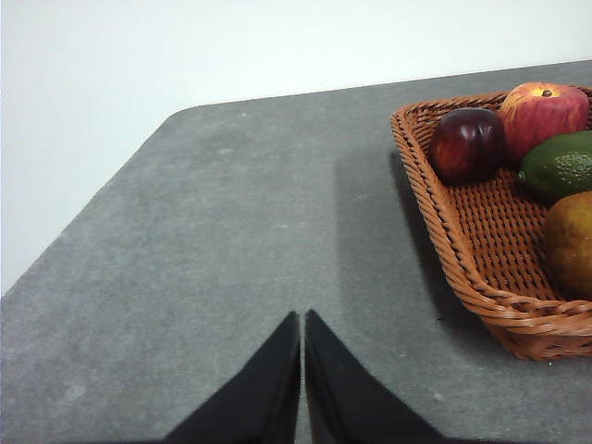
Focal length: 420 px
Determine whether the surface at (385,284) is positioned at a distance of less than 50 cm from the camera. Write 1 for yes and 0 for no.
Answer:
1
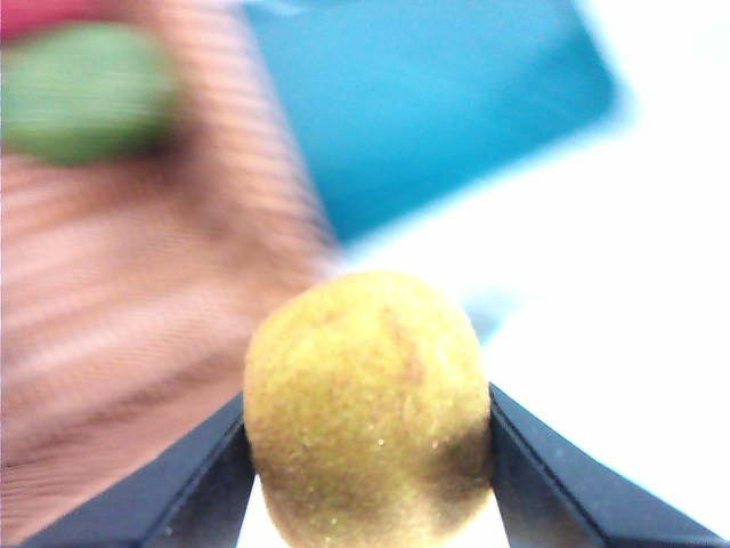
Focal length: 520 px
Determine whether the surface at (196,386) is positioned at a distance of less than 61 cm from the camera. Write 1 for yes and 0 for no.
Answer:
1
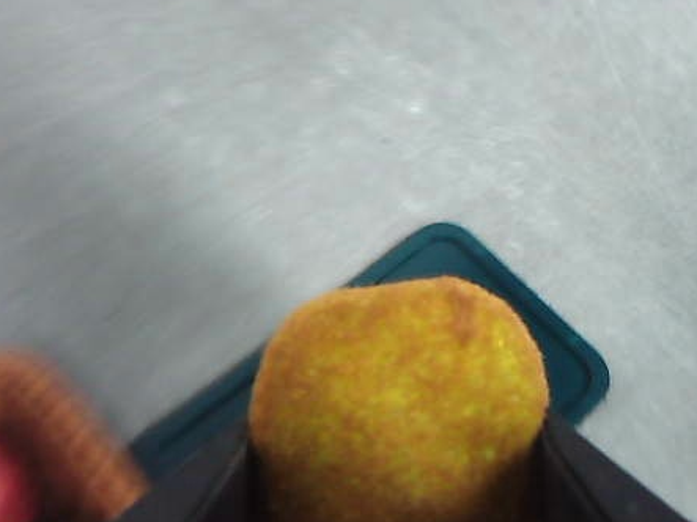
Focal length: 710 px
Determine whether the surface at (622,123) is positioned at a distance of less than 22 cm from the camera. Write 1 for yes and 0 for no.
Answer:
0
